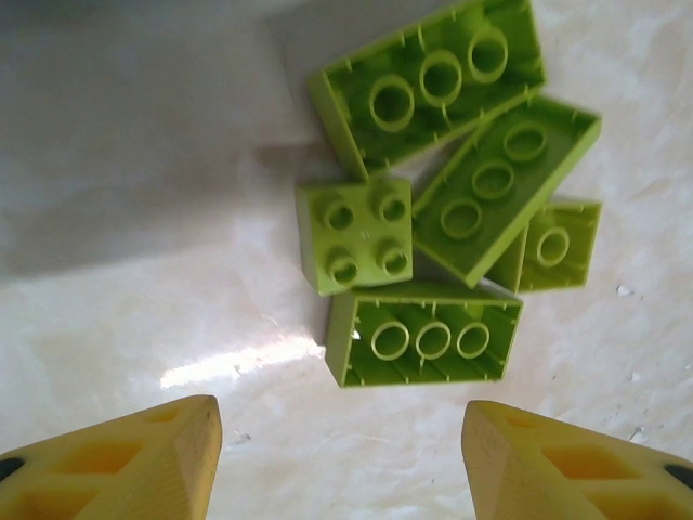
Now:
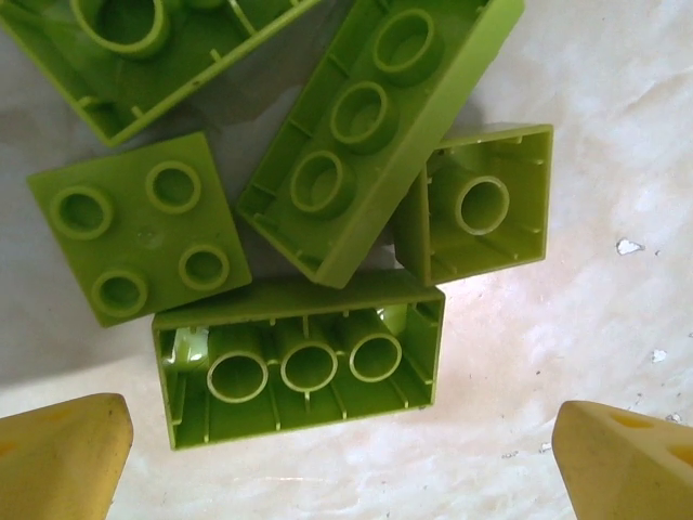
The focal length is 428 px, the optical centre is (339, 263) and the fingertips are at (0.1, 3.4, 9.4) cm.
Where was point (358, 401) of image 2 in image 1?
[455, 371]
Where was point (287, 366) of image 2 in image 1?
[421, 338]
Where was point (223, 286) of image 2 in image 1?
[402, 278]
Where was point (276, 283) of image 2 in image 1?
[421, 280]
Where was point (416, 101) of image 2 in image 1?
[530, 179]
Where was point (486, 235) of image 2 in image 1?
[551, 267]
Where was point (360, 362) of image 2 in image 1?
[460, 343]
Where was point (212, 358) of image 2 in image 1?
[377, 324]
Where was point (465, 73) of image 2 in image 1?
[567, 166]
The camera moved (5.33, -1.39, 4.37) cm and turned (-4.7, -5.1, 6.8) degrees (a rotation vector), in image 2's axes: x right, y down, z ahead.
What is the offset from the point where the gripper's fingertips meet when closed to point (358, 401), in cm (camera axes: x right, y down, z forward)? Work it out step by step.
Same point in image 1: (455, 371)
Lens distortion: small
Corrected for the turn = (455, 371) rotated by (4.7, 5.1, -6.8) degrees = (505, 320)
Parallax in x = 505 − 358 = 147 px
Pixels from centre = 505 − 339 = 166 px
Depth = (focal length × move right − pixels from centre × move ahead) ÷ parallax = (428 × 5.33 − 166 × 4.37) ÷ 147 = (2281.24 − 725.42) ÷ 147 = 1555.82 ÷ 147 = 10.6 cm
Right of the camera = (x − centre x) × depth ÷ focal length = (358 − 339) × 10.6 ÷ 428 = 0.5 cm
Down from the camera = (y − centre y) × depth ÷ focal length = (401 − 263) × 10.6 ÷ 428 = 3.4 cm
From the fingertips = (right, down, depth) − fingertips = (0.5, 3.4, 10.6) − (0.1, 3.4, 9.4) = (0.4, 0.0, 1.2) cm
Between the fingers? maybe
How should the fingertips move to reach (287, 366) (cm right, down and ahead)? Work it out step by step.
Same point in image 1: (421, 338)
Lens distortion: small
Corrected for the turn = (421, 338) rotated by (4.7, 5.1, -6.8) degrees = (467, 291)
Parallax in x = 467 − 287 = 180 px
Pixels from centre = 467 − 339 = 128 px
Depth = (focal length × move right − pixels from centre × move ahead) ÷ parallax = (428 × 5.33 − 128 × 4.37) ÷ 180 = (2281.24 − 559.36) ÷ 180 = 1721.88 ÷ 180 = 9.6 cm
Right of the camera = (x − centre x) × depth ÷ focal length = (287 − 339) × 9.6 ÷ 428 = -1.2 cm
Down from the camera = (y − centre y) × depth ÷ focal length = (366 − 263) × 9.6 ÷ 428 = 2.3 cm
From the fingertips = (right, down, depth) − fingertips = (-1.2, 2.3, 9.6) − (0.1, 3.4, 9.4) = (-1.3, -1.1, 0.2) cm
Between the fingers? maybe
